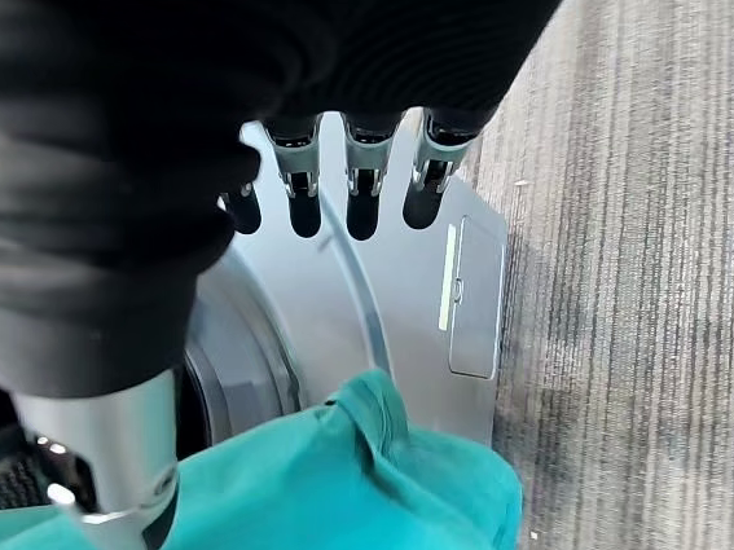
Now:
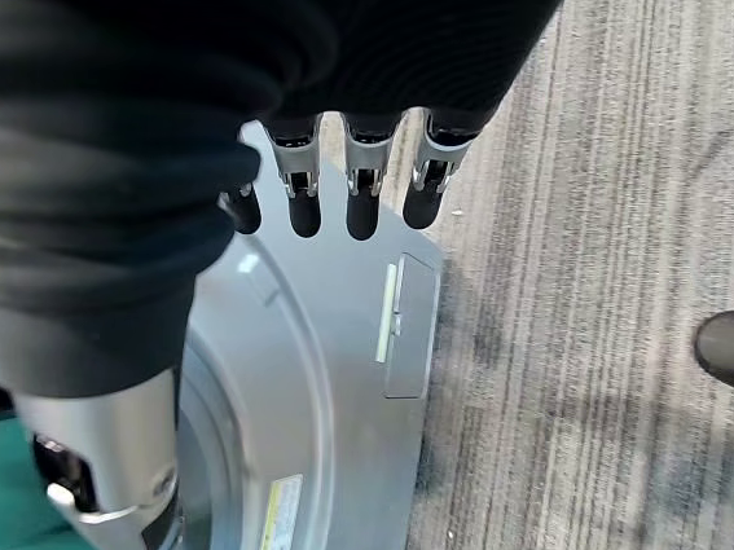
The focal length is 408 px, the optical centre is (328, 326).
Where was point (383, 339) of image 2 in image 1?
[445, 305]
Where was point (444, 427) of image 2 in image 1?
[518, 415]
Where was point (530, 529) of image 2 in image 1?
[632, 526]
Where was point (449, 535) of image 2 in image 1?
[532, 536]
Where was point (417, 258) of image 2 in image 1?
[479, 223]
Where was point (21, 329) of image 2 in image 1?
on the gripper
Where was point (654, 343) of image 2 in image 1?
out of view
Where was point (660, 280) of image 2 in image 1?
out of view
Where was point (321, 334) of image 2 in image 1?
[377, 288]
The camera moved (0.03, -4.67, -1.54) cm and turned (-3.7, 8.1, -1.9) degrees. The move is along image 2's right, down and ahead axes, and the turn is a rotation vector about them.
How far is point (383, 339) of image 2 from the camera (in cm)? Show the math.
In image 1: (445, 305)
Lens distortion: small
With the camera's turn undone = (445, 305) rotated by (3.7, -8.1, 1.9) degrees = (386, 282)
Parallax in y = 282 - 339 = -57 px
Pixels from centre = 282 - 326 = -44 px
Depth = (focal length * move down - pixels from centre * move ahead) / parallax = (408 * (-4.67) - (-44) * (-1.54)) / (-57) = (-1905.36 - 67.76) / (-57) = -1973.12 / (-57) = 34.6 cm
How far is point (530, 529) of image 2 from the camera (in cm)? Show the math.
In image 1: (632, 526)
Lens distortion: small
With the camera's turn undone = (632, 526) rotated by (3.7, -8.1, 1.9) degrees = (538, 487)
Parallax in y = 487 - 529 = -42 px
Pixels from centre = 487 - 326 = 161 px
Depth = (focal length * move down - pixels from centre * move ahead) / parallax = (408 * (-4.67) - 161 * (-1.54)) / (-42) = (-1905.36 - (-247.94)) / (-42) = -1657.42 / (-42) = 39.5 cm
